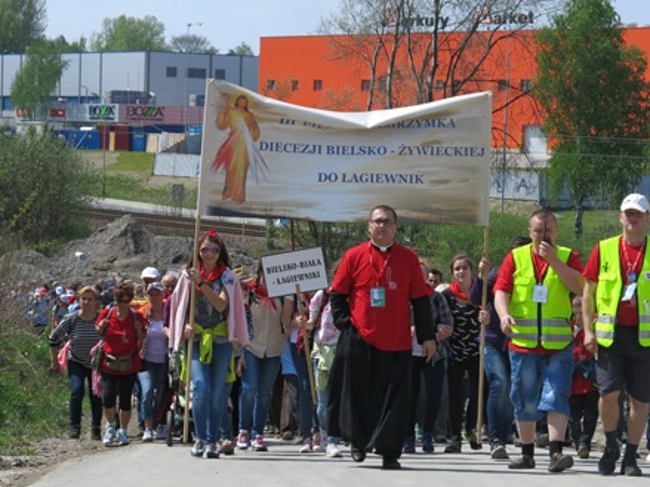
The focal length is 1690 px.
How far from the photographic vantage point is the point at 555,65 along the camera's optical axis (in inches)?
2801

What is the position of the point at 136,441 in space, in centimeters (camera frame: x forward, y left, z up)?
(1693, 187, -198)

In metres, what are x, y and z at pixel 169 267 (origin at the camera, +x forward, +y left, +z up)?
(47.71, 4.37, -0.67)

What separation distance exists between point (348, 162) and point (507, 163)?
53.9 m

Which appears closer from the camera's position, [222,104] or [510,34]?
[222,104]

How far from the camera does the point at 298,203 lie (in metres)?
16.0

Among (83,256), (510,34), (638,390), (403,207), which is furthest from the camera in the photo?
(510,34)

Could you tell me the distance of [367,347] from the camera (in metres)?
13.1

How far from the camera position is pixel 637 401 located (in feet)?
42.4

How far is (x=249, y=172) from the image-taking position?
627 inches

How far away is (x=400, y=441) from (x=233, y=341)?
2.16m

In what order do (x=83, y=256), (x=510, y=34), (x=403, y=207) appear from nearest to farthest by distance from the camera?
(x=403, y=207) → (x=83, y=256) → (x=510, y=34)

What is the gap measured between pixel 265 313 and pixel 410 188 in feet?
6.08

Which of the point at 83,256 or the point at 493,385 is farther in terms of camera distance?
the point at 83,256

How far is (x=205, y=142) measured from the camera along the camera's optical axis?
625 inches

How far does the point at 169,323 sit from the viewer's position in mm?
15264

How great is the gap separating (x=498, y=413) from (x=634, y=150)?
5754 cm

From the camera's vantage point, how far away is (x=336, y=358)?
43.3 ft

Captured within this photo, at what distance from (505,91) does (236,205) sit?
61.0 metres

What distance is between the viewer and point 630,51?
71.3 meters

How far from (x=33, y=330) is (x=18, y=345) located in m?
4.11

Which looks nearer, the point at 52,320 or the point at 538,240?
the point at 538,240

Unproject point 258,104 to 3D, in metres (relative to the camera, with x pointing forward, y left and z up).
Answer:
(16.12, 0.63, 1.32)
